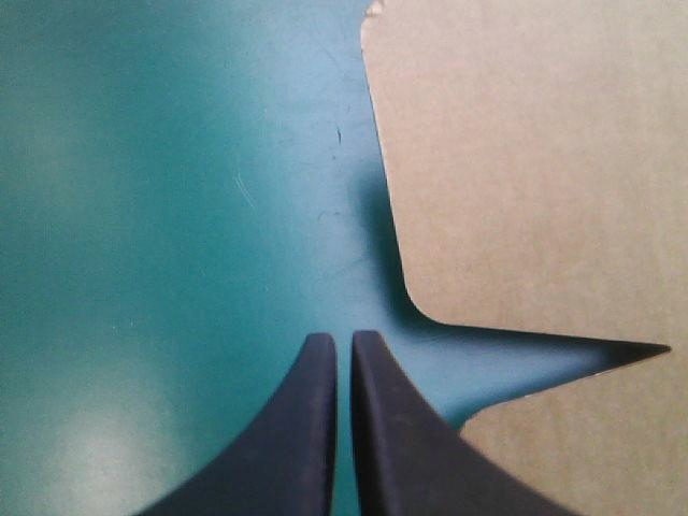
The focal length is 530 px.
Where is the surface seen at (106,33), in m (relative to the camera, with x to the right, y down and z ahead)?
(-0.124, -0.105, 0.285)

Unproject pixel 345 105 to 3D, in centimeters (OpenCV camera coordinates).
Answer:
(0.3, -6.5, 27.2)

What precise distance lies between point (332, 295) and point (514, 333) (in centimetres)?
8.3

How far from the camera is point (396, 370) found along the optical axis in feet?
0.319

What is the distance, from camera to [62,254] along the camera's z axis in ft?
0.820

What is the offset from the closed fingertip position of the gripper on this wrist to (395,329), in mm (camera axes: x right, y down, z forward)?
(23, 13, 120)

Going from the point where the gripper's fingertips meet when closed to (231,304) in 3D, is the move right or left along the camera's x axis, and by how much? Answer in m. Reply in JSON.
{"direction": "left", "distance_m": 0.051}

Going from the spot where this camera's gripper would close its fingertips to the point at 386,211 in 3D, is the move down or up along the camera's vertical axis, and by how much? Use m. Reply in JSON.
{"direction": "up", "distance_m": 0.041}

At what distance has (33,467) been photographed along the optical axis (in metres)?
0.223

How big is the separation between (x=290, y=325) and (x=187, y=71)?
143mm

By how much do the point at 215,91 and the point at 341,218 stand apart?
0.095 metres

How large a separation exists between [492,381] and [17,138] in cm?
25.5

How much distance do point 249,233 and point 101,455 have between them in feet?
0.368

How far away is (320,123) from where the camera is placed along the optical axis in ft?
0.885

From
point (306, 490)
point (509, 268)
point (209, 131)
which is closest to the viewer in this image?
point (306, 490)

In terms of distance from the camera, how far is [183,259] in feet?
0.817

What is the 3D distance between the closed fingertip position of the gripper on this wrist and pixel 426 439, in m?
0.046

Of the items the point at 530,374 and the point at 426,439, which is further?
the point at 530,374

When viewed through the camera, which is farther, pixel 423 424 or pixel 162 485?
pixel 162 485

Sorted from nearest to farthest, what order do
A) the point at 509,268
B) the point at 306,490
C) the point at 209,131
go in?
the point at 306,490, the point at 509,268, the point at 209,131

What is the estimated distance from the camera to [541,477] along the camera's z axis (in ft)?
0.697

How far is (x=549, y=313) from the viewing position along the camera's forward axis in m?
0.207

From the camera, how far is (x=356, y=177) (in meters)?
0.261

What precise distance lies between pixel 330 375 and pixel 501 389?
160 millimetres

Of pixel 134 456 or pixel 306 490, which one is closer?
pixel 306 490

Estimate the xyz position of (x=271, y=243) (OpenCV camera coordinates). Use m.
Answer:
(-0.032, 0.006, 0.251)

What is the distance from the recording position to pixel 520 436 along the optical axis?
21.8 centimetres
